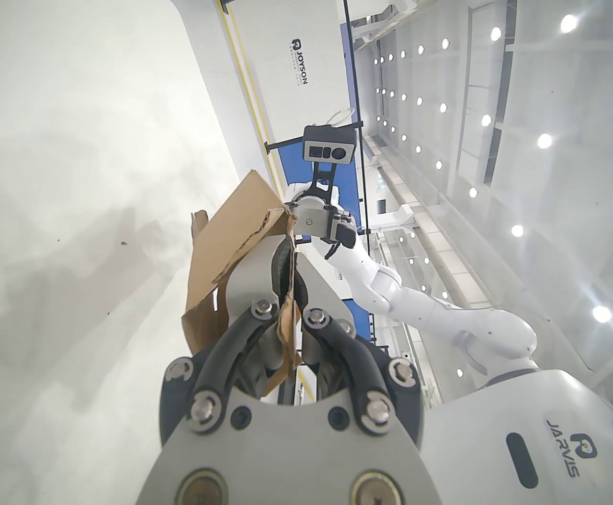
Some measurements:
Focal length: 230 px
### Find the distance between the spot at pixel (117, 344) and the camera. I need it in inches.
8.1 inches.

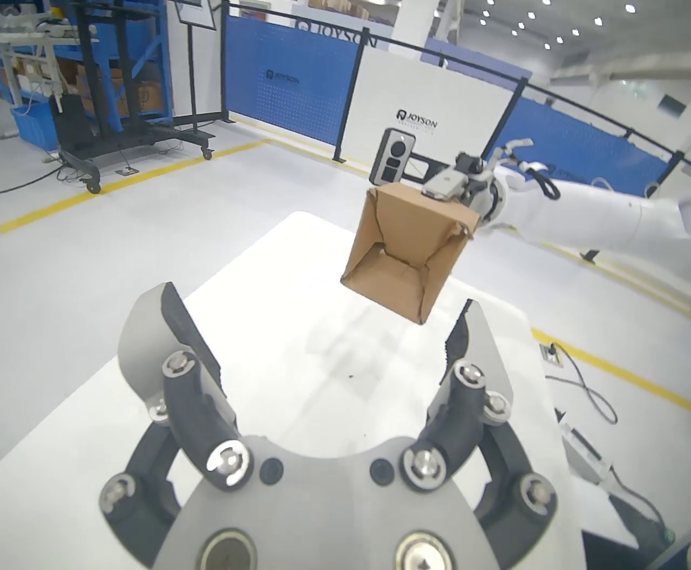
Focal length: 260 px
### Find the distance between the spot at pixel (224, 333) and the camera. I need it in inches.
13.7 inches.

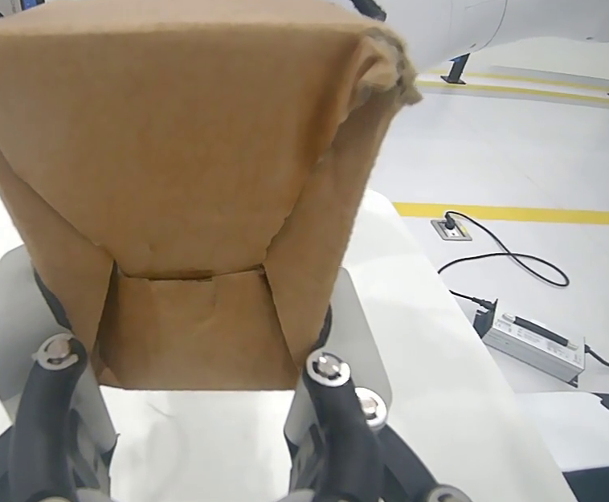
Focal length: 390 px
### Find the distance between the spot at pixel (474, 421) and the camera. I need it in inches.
13.3 inches.

